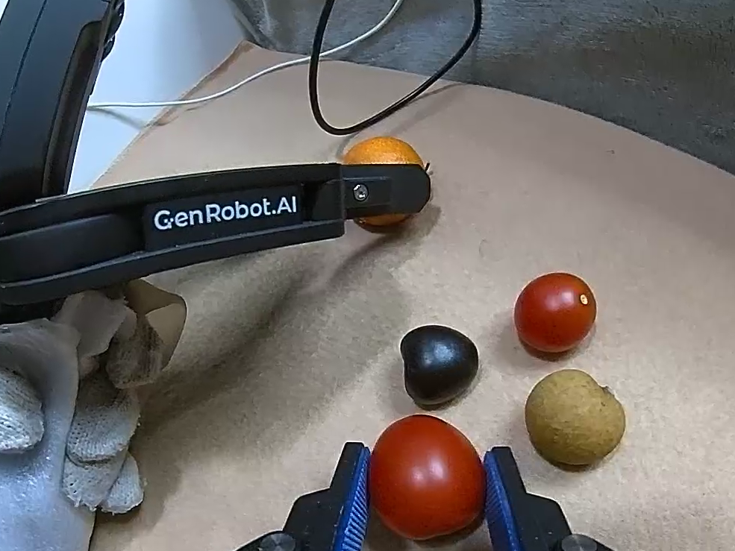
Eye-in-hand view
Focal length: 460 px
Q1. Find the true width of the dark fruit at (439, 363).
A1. 2.2 centimeters.

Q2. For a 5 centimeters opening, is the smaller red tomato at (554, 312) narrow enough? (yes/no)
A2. Yes.

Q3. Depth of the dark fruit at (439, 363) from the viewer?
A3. 13.1 centimeters.

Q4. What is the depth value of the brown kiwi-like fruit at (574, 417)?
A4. 10.9 centimeters.

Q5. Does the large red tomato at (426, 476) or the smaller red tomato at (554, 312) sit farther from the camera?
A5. The smaller red tomato.

